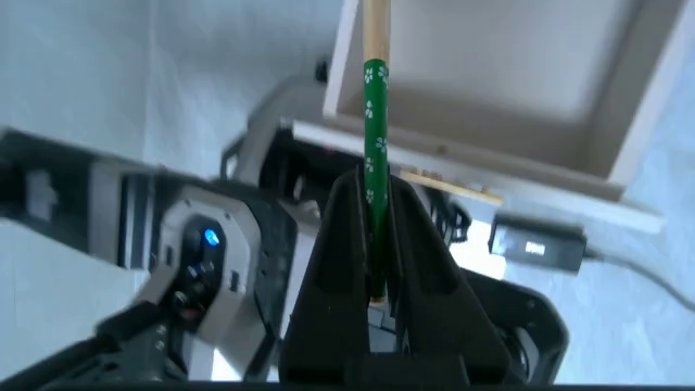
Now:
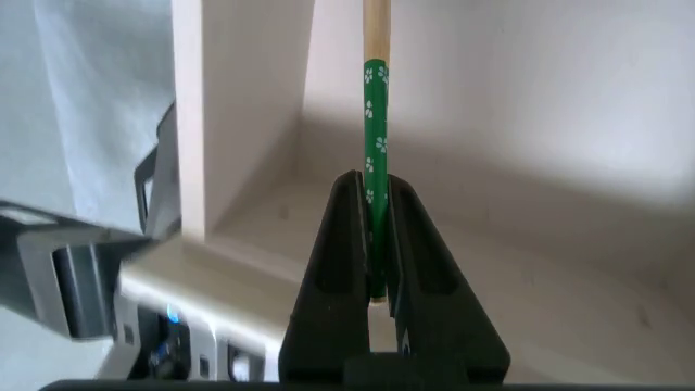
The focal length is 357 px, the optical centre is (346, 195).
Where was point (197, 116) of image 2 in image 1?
[346, 35]
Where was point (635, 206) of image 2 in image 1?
[562, 116]
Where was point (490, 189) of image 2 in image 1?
[481, 111]
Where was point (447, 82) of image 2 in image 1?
[456, 49]
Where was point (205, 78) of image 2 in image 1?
[352, 19]
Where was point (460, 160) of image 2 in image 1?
[464, 94]
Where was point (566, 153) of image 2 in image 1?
[522, 86]
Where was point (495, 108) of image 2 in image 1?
[482, 62]
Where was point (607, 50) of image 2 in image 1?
[537, 29]
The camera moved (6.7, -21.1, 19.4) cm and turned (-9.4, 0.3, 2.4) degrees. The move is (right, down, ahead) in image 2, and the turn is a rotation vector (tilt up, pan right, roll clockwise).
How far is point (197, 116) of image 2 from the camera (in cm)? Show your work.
Match in image 1: (346, 35)
Lens distortion: small
Without the rotation = (346, 35) rotated by (9.4, -0.3, -2.4) degrees = (335, -41)
Shift in y = -41 - 116 = -157 px
Pixels from centre = -41 - 195 = -236 px
Depth = (focal length * move down - pixels from centre * move ahead) / shift = (357 * (-21.1) - (-236) * 19.4) / (-157) = (-7532.7 - (-4578.4)) / (-157) = -2954.3 / (-157) = 18.8 cm
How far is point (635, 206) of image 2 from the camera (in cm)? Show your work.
Match in image 1: (562, 116)
Lens distortion: small
Without the rotation = (562, 116) rotated by (9.4, -0.3, -2.4) degrees = (566, 42)
Shift in y = 42 - 206 = -164 px
Pixels from centre = 42 - 195 = -153 px
Depth = (focal length * move down - pixels from centre * move ahead) / shift = (357 * (-21.1) - (-153) * 19.4) / (-164) = (-7532.7 - (-2968.2)) / (-164) = -4564.5 / (-164) = 27.8 cm
